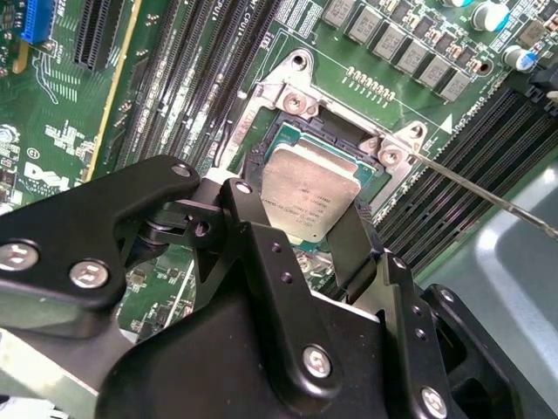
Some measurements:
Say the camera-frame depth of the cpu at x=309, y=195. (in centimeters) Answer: 14.9 cm
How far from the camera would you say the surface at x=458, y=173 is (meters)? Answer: 0.151 m
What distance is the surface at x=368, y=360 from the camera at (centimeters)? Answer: 7.9 cm
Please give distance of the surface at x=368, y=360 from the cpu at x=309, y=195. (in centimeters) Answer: 8.1 cm
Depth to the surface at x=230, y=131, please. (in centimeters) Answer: 14.2 cm
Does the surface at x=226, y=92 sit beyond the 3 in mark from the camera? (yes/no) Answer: yes
